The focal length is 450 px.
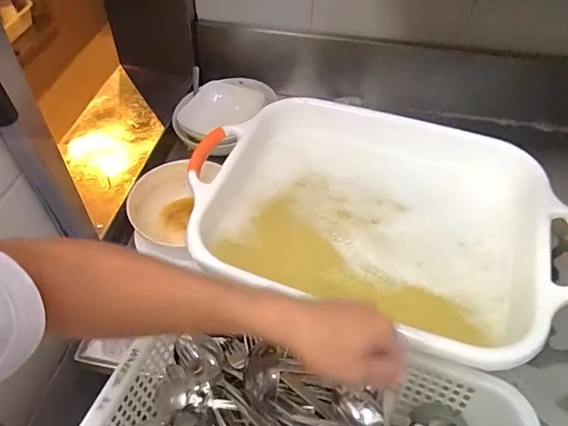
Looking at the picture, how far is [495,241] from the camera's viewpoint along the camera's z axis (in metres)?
0.604

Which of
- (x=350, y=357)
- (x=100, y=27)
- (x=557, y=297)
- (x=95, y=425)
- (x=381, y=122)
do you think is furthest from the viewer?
(x=100, y=27)

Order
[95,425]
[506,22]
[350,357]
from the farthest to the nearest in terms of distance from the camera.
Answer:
[506,22], [95,425], [350,357]

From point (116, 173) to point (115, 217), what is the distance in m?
0.108

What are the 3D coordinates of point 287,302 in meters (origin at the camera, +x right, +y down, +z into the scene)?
(0.003, 0.077, 0.389)

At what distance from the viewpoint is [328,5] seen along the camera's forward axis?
86.9 cm

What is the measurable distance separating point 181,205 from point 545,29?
735mm

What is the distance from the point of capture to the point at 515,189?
617mm

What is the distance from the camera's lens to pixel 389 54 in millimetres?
935

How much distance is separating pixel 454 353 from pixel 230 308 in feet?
0.792

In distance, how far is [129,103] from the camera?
0.906 meters

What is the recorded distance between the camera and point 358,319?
1.304 feet

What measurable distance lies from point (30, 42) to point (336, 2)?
2219 mm

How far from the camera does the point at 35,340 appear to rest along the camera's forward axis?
0.855 feet

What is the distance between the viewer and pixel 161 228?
747mm

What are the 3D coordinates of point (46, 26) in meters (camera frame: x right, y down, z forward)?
(-1.217, -0.956, 2.250)

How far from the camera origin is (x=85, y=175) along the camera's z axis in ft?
2.548

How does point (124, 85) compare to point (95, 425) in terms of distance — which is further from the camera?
point (124, 85)

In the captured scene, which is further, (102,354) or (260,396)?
(102,354)

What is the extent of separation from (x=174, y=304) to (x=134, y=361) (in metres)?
0.183

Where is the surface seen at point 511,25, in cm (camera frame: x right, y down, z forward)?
(41.6, -34.4, 84.6)

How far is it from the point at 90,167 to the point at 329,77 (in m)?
0.529

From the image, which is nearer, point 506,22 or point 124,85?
point 506,22
